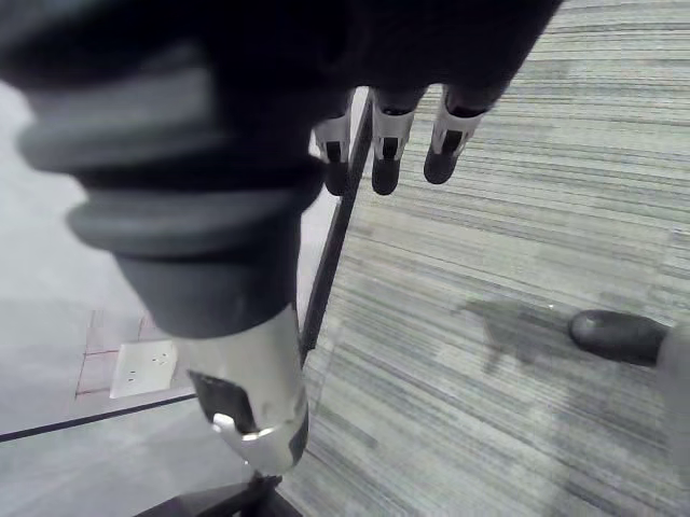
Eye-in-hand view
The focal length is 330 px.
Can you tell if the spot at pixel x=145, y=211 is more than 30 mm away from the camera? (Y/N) Y
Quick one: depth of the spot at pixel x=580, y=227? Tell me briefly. 541 mm.
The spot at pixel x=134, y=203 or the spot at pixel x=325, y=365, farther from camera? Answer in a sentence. The spot at pixel x=325, y=365 lies farther out.
